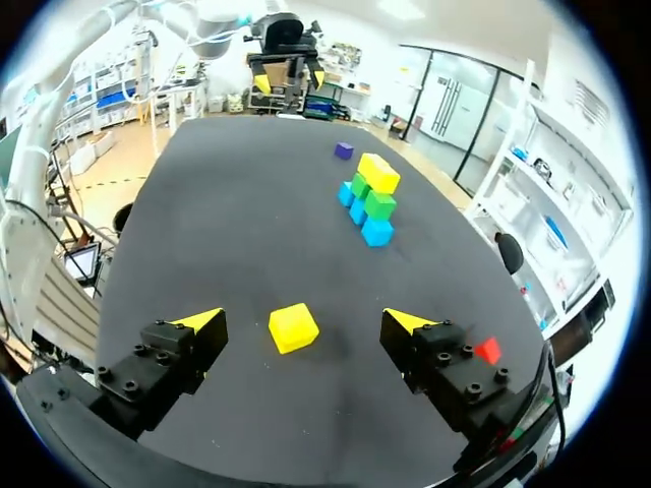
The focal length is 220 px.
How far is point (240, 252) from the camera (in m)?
0.23
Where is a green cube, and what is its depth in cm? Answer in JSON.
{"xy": [380, 205], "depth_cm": 26.1}
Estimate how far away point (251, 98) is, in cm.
296.9
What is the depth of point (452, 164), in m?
3.19
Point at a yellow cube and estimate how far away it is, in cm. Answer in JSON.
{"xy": [382, 178], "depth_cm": 25.8}
